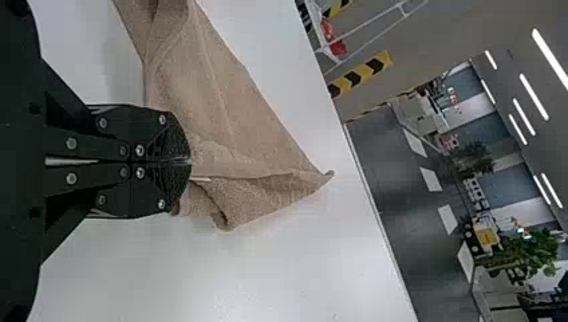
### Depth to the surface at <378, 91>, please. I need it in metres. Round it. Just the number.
2.6

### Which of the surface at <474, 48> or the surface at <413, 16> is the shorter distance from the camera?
surface at <413, 16>

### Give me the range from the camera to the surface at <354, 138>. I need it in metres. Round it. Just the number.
3.5

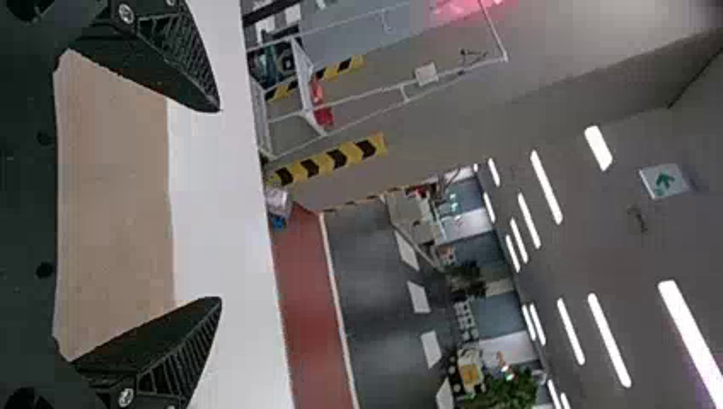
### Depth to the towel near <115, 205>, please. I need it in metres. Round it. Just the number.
0.3

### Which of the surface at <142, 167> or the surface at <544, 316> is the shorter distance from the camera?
surface at <142, 167>

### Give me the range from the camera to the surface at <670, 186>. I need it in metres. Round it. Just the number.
2.5

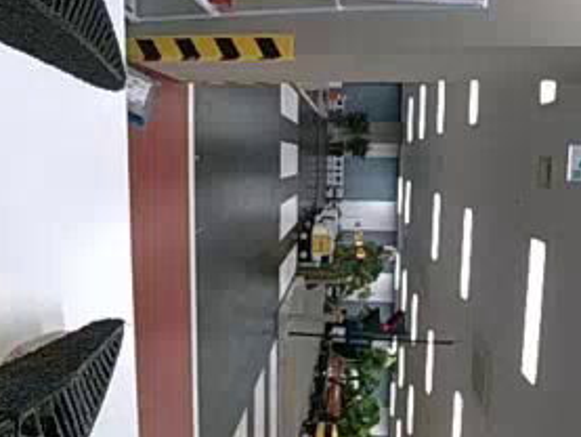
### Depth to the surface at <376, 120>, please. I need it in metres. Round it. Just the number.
11.3

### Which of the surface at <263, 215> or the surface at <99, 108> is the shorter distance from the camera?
surface at <99, 108>

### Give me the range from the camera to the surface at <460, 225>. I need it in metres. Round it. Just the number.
6.8

